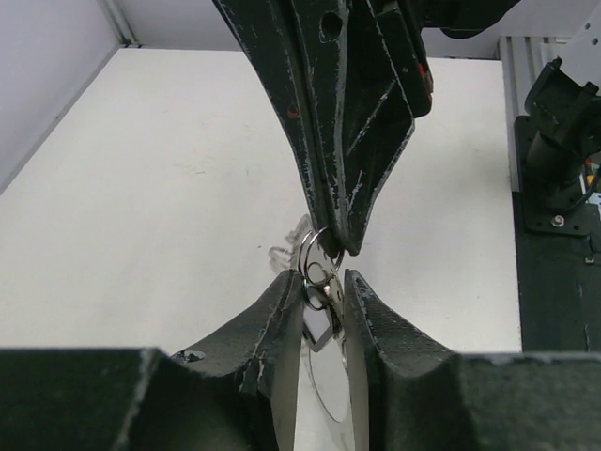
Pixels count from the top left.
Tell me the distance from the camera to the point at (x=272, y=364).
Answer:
That's 6.8 centimeters.
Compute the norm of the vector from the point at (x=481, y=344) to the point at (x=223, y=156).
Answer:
The distance is about 41.6 centimeters.
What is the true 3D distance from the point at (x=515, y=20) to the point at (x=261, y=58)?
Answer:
Best guess: 65.2 centimeters.
